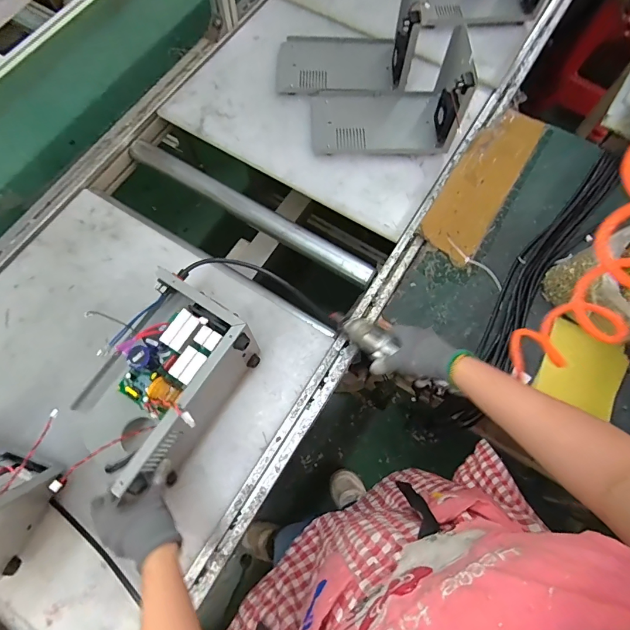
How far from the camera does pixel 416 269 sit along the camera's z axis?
29.61 inches

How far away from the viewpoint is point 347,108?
84.3 cm

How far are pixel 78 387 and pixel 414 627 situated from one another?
2.020 ft

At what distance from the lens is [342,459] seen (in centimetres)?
134.8

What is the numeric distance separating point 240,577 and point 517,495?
852mm

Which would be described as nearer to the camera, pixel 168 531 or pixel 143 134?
pixel 168 531

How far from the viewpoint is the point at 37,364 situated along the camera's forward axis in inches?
26.89

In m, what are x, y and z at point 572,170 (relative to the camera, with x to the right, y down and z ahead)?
(0.531, -0.298, 0.827)

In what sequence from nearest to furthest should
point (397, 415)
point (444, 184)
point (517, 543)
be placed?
point (517, 543)
point (444, 184)
point (397, 415)

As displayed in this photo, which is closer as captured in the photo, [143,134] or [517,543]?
[517,543]

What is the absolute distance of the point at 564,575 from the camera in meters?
0.249

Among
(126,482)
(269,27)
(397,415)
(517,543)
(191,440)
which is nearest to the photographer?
(517,543)

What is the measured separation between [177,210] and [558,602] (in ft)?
5.383

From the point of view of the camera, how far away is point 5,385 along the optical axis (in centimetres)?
66.7

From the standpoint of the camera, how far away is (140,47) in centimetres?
89.6

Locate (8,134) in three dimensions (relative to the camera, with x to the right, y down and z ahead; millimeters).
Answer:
(-640, -377, 837)

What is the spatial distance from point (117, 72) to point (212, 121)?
24.7cm

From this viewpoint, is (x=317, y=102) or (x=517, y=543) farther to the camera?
(x=317, y=102)

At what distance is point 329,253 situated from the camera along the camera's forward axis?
788 millimetres

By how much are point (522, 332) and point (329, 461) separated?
97.6cm

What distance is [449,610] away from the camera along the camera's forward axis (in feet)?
0.858

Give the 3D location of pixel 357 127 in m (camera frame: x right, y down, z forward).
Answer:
(0.089, -0.392, 0.840)

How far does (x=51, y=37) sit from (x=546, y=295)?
1218mm
